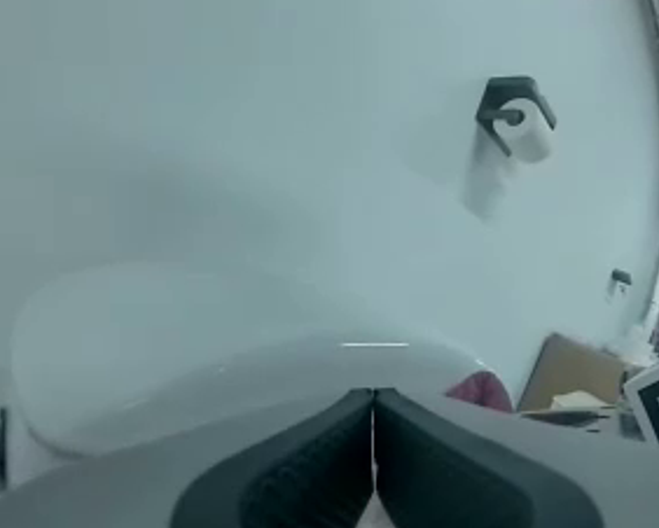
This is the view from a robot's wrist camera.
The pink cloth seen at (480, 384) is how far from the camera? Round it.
10 in

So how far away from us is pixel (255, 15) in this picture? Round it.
14 in

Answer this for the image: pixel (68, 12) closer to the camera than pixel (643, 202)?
Yep

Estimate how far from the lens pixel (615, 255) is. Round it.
63 in

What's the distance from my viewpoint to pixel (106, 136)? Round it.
12 in

